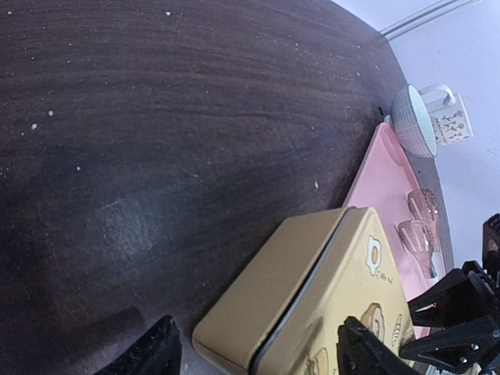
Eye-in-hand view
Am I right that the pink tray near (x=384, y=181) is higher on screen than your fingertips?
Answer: yes
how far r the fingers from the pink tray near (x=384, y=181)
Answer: 27 centimetres
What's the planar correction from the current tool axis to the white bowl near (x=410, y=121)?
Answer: 20 centimetres right; 5 centimetres up
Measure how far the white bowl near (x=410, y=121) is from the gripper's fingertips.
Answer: 32 centimetres
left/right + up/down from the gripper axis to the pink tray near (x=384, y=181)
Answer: 16 centimetres right; 2 centimetres down
